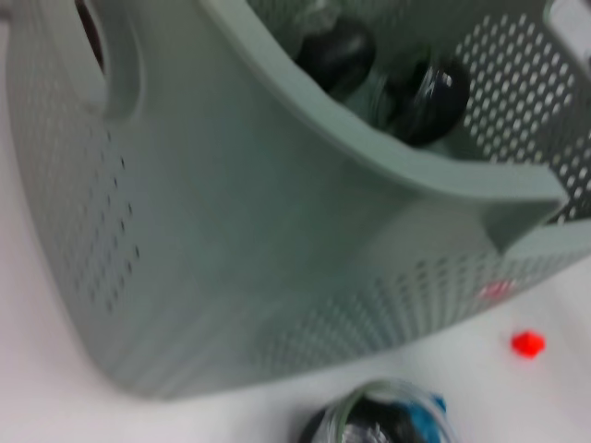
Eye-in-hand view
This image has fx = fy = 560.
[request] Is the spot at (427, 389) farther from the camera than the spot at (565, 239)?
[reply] Yes
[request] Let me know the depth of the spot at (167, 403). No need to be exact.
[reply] Approx. 0.26 m
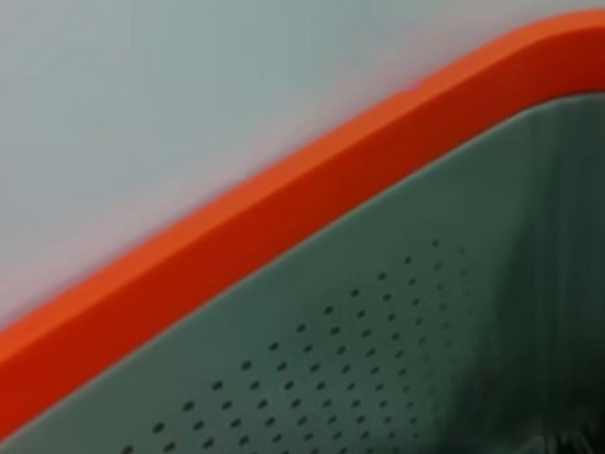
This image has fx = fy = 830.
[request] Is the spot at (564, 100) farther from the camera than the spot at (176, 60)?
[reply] Yes
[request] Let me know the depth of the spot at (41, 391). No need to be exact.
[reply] Approx. 0.20 m
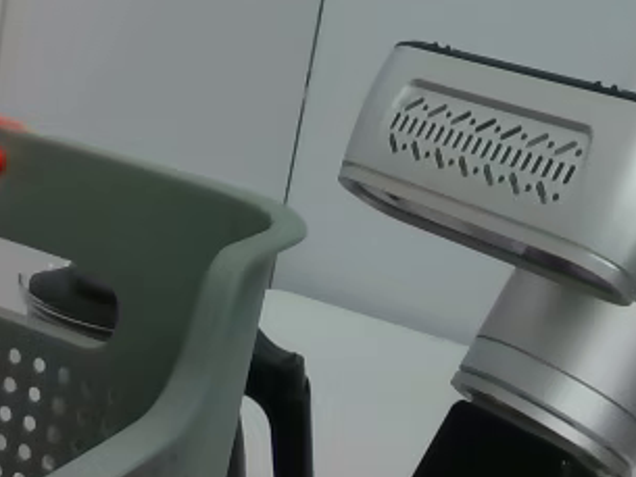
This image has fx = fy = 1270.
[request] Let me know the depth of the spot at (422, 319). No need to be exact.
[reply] Approx. 0.98 m
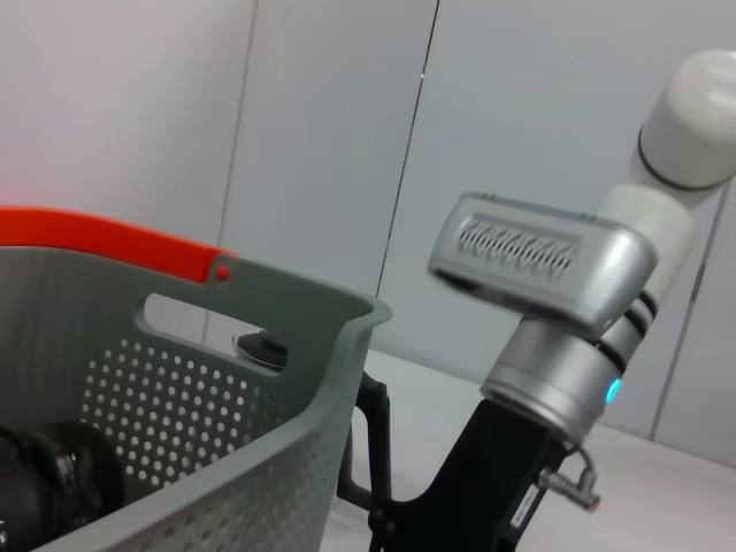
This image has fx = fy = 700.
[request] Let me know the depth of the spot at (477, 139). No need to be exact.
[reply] Approx. 0.93 m
